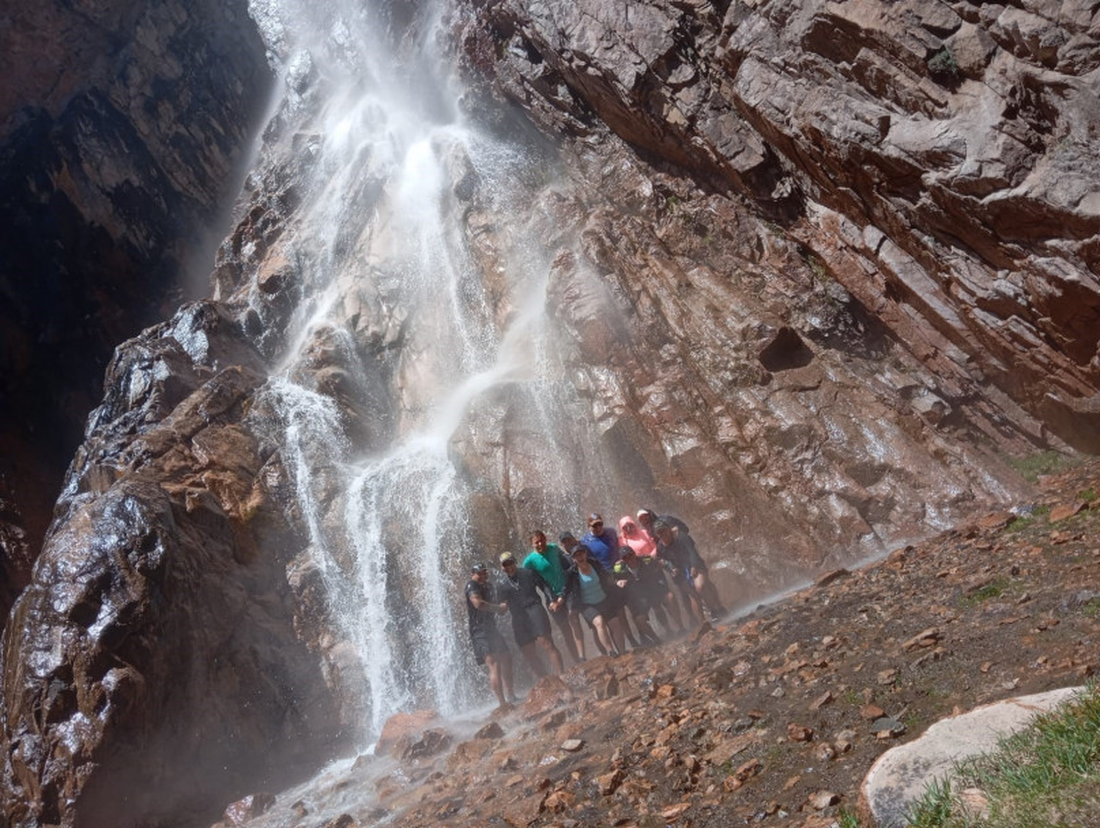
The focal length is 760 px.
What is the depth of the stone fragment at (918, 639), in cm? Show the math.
Edges: (901, 647), (939, 634)
Real size ≈ 34.1 cm
Apparent size = √((939 − 901)² + (647 − 634)²) = 40 px
Depth = focal length × real size / apparent size = 760 × 34.1 / 40 = 647.9 cm
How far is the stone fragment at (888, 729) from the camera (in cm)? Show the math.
Edges: (870, 731), (906, 726)
Real size ≈ 24.4 cm
Apparent size = √((906 − 870)² + (731 − 726)²) = 36 px
Depth = focal length × real size / apparent size = 760 × 24.4 / 36 = 515.1 cm
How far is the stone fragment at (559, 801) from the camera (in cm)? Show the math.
Edges: (544, 802), (574, 802)
Real size ≈ 24.5 cm
Apparent size = 574 − 544 = 30 px
Depth = focal length × real size / apparent size = 760 × 24.5 / 30 = 620.7 cm
